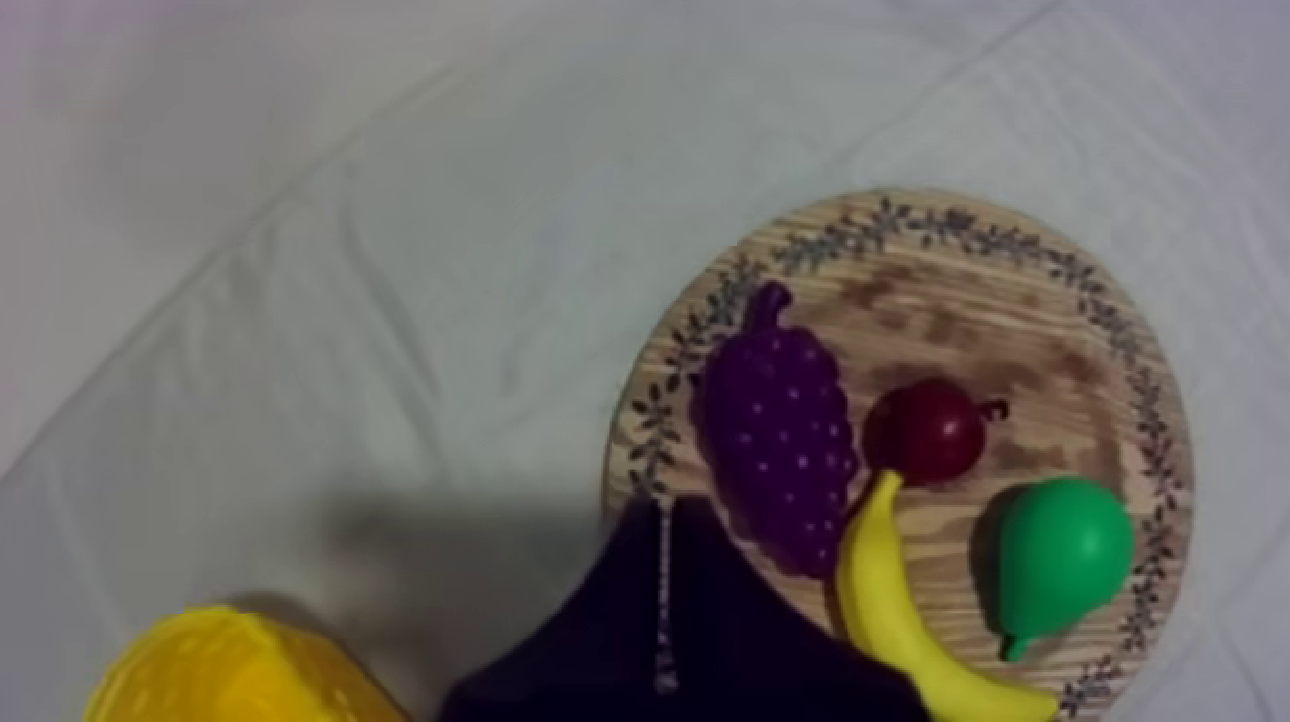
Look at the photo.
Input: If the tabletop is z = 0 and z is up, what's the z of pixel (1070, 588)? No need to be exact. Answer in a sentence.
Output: Its height is 6 cm.
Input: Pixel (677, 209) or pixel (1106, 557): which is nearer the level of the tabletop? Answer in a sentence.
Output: It's pixel (677, 209).
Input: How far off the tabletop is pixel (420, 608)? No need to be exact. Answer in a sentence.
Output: It's 0 cm up.
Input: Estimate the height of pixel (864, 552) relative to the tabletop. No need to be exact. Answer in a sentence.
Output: Its height is 3 cm.
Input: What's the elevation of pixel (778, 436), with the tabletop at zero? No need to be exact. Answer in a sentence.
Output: It's 5 cm up.
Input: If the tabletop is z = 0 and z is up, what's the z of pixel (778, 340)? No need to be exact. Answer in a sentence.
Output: Its height is 5 cm.
